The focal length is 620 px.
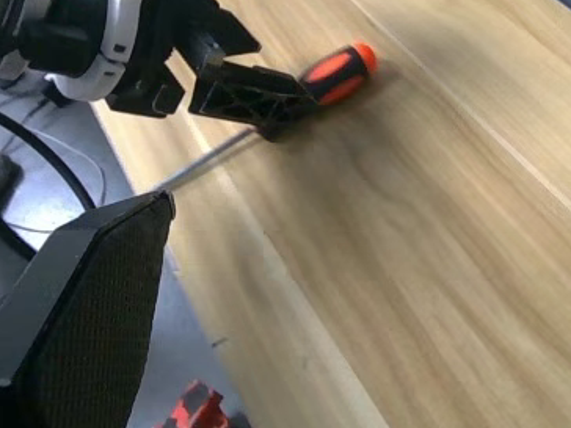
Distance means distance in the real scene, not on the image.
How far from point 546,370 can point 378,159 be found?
5.56 inches

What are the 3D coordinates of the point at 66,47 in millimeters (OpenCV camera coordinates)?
(-85, -65, 242)

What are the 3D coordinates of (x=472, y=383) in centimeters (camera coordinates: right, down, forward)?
(8.4, 7.6, 27.8)

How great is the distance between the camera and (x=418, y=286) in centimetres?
30.6

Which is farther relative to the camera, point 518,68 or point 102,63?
point 518,68

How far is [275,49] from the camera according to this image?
0.414m

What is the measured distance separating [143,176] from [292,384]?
16.5 cm

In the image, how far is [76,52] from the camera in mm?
245

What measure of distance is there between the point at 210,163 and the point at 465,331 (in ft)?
0.587

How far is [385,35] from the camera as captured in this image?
395mm

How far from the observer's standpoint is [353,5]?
0.417 metres

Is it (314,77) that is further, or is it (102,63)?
(314,77)

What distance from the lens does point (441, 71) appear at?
1.205 ft

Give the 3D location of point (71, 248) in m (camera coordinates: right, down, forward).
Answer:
(-0.027, 0.004, 0.080)

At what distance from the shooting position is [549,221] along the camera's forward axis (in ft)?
0.992

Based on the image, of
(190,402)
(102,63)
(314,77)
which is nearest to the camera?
(102,63)

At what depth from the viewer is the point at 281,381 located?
30.3 cm

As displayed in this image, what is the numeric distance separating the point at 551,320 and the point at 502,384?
38 millimetres

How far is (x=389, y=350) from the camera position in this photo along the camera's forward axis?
29.5 centimetres

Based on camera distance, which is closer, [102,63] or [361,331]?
[102,63]

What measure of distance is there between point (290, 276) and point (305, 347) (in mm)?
39

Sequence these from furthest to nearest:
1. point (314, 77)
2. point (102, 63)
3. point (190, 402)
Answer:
point (190, 402) → point (314, 77) → point (102, 63)
